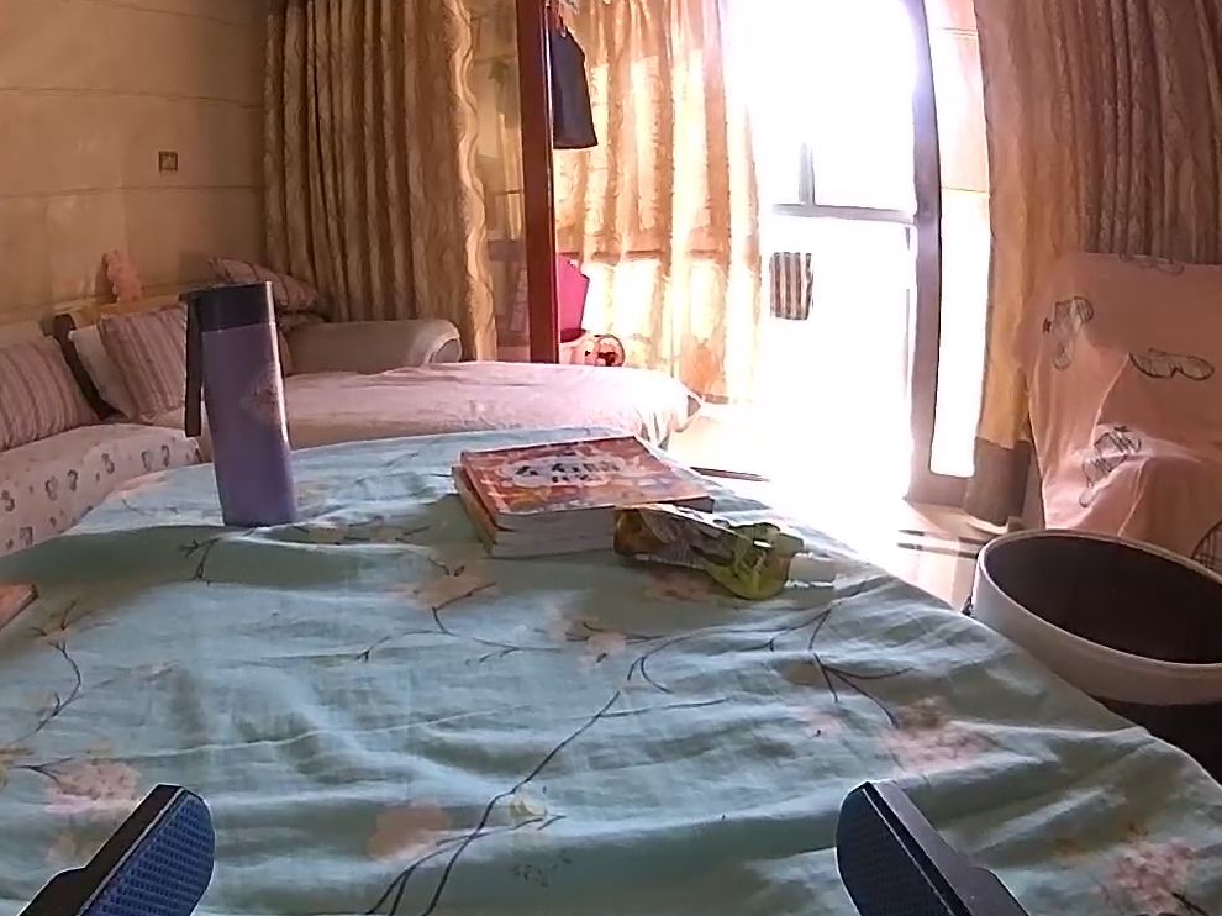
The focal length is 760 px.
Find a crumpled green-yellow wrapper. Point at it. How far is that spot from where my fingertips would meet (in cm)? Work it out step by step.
Where the fingertips would meet: at (515, 769), depth ≈ 13.1 cm
Crumpled green-yellow wrapper: at (707, 546), depth ≈ 46.0 cm
Forward = object depth − fingertip depth = 46.0 − 13.1 = 32.9 cm
Right of the fingertips ≈ 11.8 cm
Down from the fingertips ≈ -5.0 cm
Straight-line distance = √(forward² + right² + down²) = √(32.9² + 11.8² + (-5.0)²) = 35.3 cm
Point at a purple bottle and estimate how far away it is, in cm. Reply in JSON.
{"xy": [246, 403], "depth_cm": 52.9}
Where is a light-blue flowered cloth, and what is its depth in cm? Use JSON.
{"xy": [554, 747], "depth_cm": 30.6}
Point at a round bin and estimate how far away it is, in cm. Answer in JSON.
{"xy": [1122, 630], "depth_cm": 41.4}
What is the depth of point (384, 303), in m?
2.720
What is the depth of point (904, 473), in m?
2.252
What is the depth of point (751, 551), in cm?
45.2
